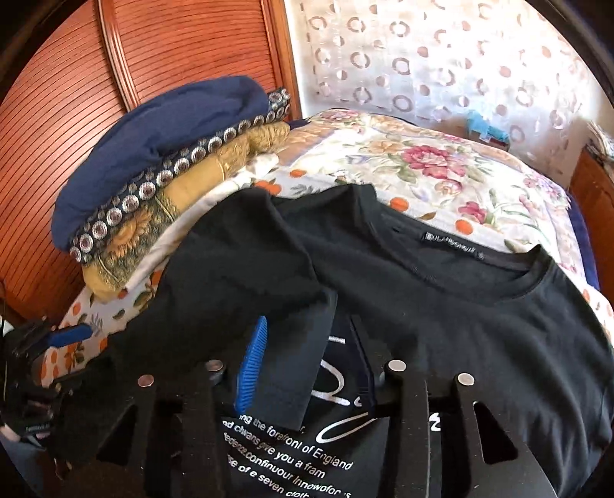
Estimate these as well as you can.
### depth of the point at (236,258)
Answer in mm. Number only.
197

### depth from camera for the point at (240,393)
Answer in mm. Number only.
62

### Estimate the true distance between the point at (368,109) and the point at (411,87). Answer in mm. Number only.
410

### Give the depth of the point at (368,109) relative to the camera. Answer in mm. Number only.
1573

